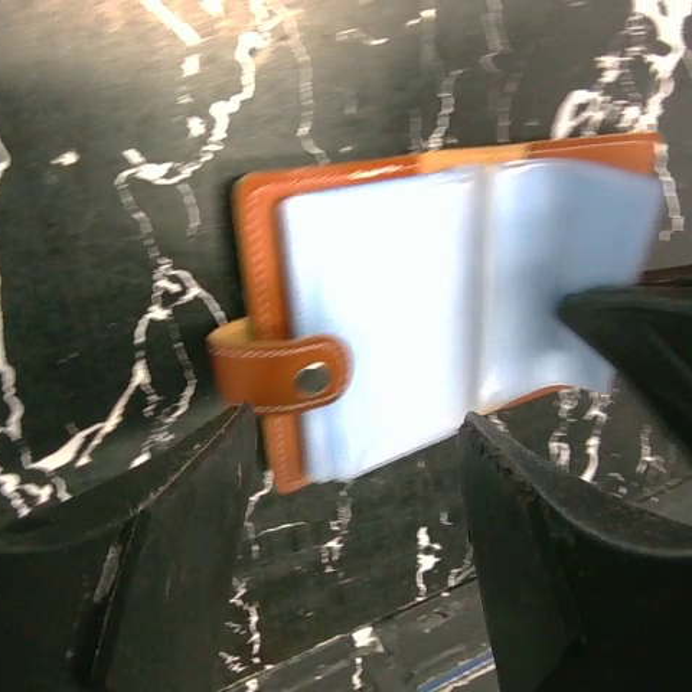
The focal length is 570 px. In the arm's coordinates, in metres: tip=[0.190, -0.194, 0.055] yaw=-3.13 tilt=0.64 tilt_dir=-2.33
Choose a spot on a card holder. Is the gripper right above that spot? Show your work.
Card holder: at (286, 364)
Going straight down, the gripper lands at: (331, 398)
Offset right in the picture ≈ -0.013 m
Offset up in the picture ≈ 0.013 m
Picture right, in the arm's axes = (cos(yaw), sin(yaw)) = (cos(-3.13), sin(-3.13)) = (-1.000, -0.012)
Picture up, in the arm's axes = (-sin(yaw), cos(yaw)) = (0.012, -1.000)
Move = offset right × picture right + offset up × picture up = -0.013 × (-1.000, -0.012) + 0.013 × (0.012, -1.000) = (0.013, -0.013) m
Target = tip + move = (0.190, -0.194) + (0.013, -0.013) = (0.203, -0.207) m
Distance to move = √(0.013² + (-0.013)²) = 0.018 m
Lined up (within 0.02 m)? 0.018 < 0.02, so yes
